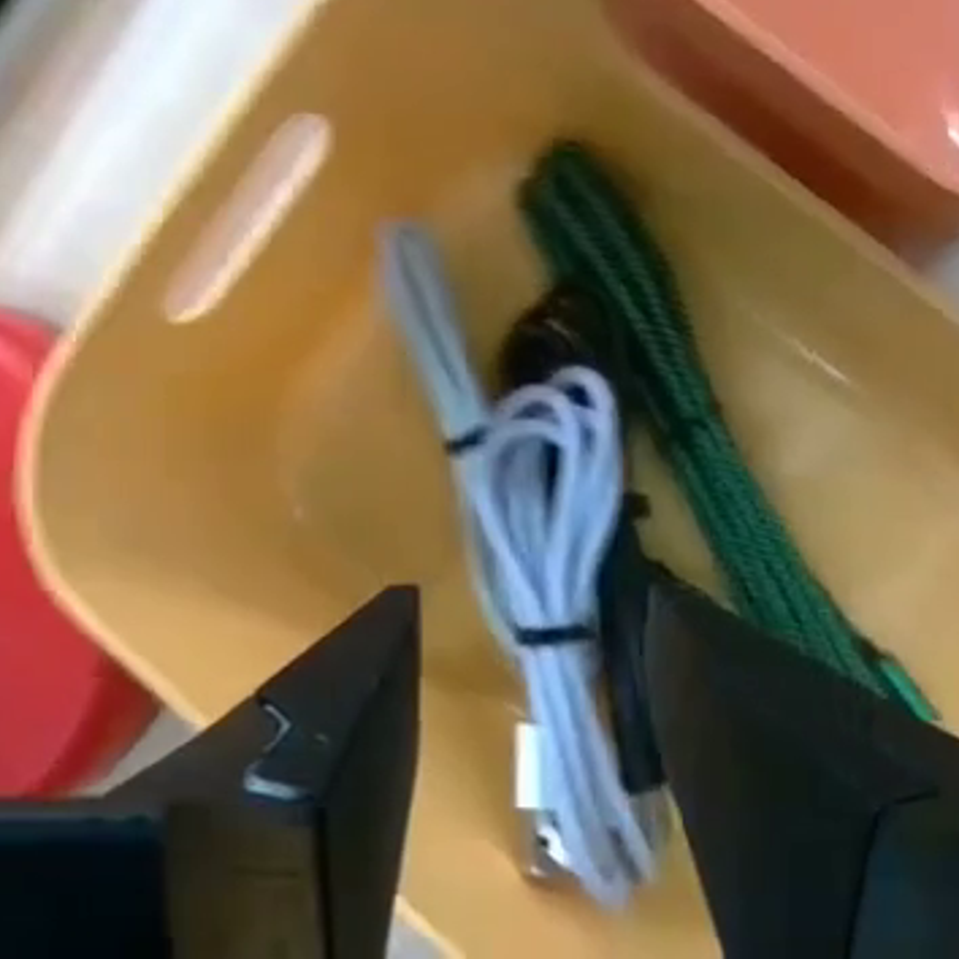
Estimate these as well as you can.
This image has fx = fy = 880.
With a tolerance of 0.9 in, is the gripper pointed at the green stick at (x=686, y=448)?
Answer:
no
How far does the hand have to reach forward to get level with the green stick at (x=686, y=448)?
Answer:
about 8.8 cm
